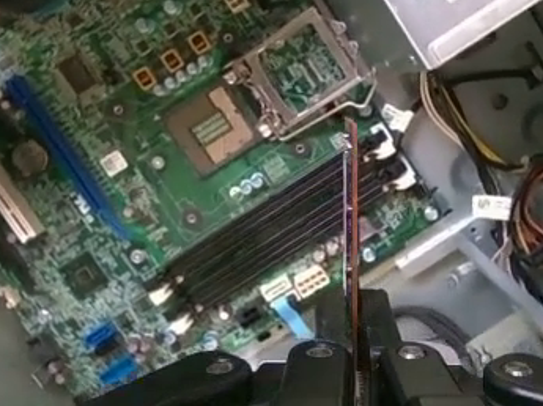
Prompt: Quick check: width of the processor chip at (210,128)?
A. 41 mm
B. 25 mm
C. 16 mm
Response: A

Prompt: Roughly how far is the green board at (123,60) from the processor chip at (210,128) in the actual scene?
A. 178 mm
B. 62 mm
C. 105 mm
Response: B

